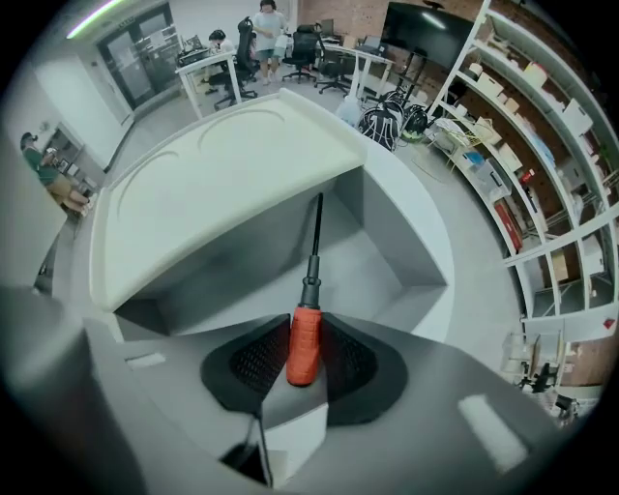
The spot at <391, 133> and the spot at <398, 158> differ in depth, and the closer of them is the spot at <391, 133>.
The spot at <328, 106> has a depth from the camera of 1.49 m.
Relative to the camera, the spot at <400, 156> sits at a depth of 1.22 m.
